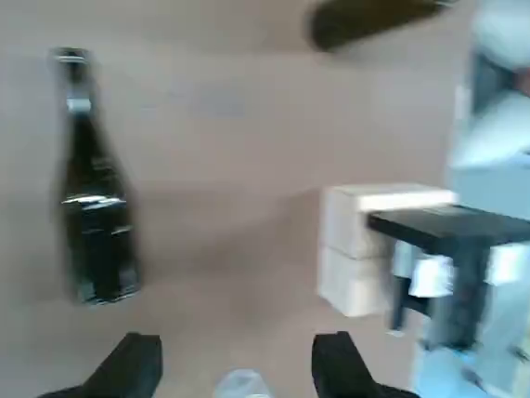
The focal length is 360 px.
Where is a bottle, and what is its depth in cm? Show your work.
Location: (97, 232)
Opposite edges: (73, 49), (107, 302)
Size in the image = sqrt((107 - 73)^2 + (302 - 49)^2) = 255 px
True size: about 29.3 cm
Depth = focal length * true size / size in the image = 360 * 29.3 / 255 = 41.4 cm
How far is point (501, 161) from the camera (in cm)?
119.6
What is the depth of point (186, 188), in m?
0.527
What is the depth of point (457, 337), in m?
0.470
